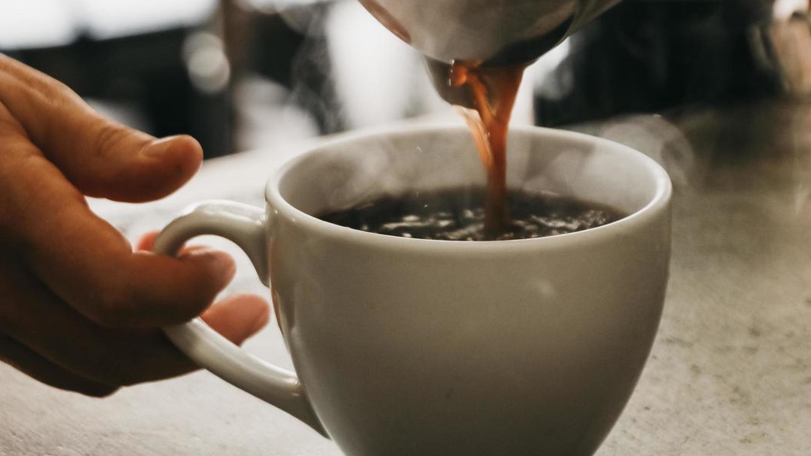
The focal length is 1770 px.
How long is the cup handle @ x=216, y=343 please, in cm?
7 centimeters.
open gripper how much for the cup handle @ x=216, y=343, in cm?
3 centimeters.
Give the depth of the cup handle @ x=216, y=343 relative to the camera. Give it in cm.
46 centimeters.
